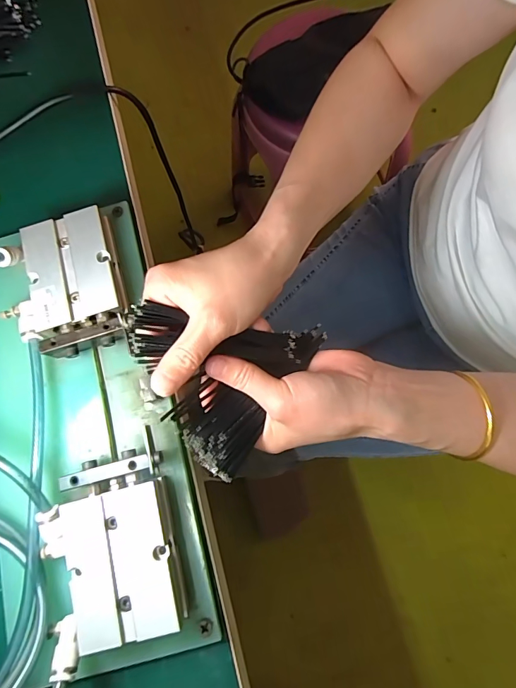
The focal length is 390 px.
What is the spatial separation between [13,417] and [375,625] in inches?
37.56

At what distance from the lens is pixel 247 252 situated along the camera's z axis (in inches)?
9.11

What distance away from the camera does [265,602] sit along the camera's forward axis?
0.898 m

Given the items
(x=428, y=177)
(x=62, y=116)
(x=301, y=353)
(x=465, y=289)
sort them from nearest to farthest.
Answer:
(x=301, y=353), (x=62, y=116), (x=465, y=289), (x=428, y=177)

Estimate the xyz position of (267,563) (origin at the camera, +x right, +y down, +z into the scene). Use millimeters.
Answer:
(19, 484, 908)

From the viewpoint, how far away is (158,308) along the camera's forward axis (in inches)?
9.07

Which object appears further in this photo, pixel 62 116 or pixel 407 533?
pixel 407 533

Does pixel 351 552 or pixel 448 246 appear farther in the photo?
pixel 351 552

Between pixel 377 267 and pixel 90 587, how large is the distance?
0.442 metres

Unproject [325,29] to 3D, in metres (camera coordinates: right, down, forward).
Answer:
(0.103, -0.487, 0.578)

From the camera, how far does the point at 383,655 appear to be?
88.5 cm

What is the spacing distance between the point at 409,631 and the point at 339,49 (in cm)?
113.1

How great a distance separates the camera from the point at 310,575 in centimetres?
92.1

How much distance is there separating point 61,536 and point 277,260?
0.199 m

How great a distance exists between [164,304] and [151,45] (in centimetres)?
129.8

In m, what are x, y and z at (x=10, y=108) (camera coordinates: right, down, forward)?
(-0.203, -0.194, 0.307)

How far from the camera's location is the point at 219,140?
1.296 m

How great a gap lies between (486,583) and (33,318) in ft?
3.499

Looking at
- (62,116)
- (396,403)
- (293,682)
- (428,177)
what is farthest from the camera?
(293,682)

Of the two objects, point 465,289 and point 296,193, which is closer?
point 296,193

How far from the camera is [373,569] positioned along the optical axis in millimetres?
930

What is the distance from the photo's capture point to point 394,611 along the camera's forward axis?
0.909m

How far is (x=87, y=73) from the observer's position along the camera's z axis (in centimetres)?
31.7
